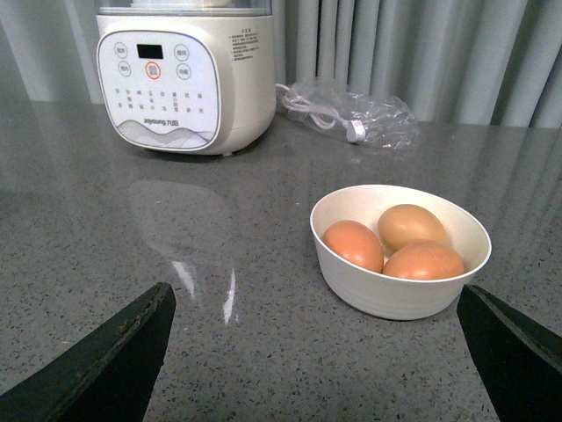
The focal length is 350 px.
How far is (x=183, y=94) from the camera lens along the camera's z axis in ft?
1.273

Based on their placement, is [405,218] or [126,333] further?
[405,218]

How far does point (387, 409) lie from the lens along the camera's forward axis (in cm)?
17.8

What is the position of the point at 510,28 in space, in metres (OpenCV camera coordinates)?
(0.354, -0.289, 0.536)

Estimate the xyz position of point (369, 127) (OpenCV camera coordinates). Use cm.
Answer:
(12.5, -12.5, 49.7)

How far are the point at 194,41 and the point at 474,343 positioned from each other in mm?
369

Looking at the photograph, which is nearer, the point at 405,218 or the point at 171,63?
the point at 405,218

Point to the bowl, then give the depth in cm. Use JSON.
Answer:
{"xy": [399, 285], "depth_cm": 19.5}

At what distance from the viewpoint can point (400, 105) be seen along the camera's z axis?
508 millimetres

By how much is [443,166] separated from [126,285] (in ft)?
1.291

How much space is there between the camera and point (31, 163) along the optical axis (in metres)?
0.449

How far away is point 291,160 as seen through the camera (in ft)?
1.502

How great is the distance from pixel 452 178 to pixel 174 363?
1.217ft

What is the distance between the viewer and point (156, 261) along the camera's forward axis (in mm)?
277

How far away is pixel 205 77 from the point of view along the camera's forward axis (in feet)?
1.230

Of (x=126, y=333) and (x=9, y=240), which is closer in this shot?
(x=126, y=333)

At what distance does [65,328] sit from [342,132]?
43.7cm

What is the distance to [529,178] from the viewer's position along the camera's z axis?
420 mm
